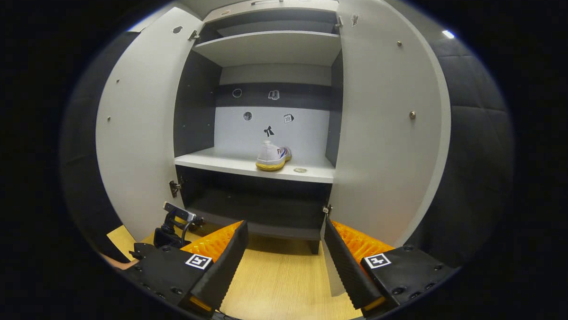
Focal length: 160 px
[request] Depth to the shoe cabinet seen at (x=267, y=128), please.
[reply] Looking through the camera, the shoe cabinet seen at (x=267, y=128) is about 0.582 meters away.
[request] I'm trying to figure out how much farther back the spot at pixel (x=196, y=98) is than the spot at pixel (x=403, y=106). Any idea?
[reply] The additional distance from the camera to the spot at pixel (x=196, y=98), beyond the spot at pixel (x=403, y=106), is 0.339 meters.
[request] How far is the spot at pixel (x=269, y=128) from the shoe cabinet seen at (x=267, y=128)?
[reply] The vector from the spot at pixel (x=269, y=128) to the shoe cabinet seen at (x=267, y=128) has a length of 0.010 meters.
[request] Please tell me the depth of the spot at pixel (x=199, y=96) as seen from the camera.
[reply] The spot at pixel (x=199, y=96) is at a depth of 0.449 meters.
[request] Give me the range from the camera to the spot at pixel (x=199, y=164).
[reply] The distance from the camera to the spot at pixel (x=199, y=164) is 0.369 meters.
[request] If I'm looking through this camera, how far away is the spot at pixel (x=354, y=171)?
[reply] The z-distance from the camera to the spot at pixel (x=354, y=171) is 0.226 meters.
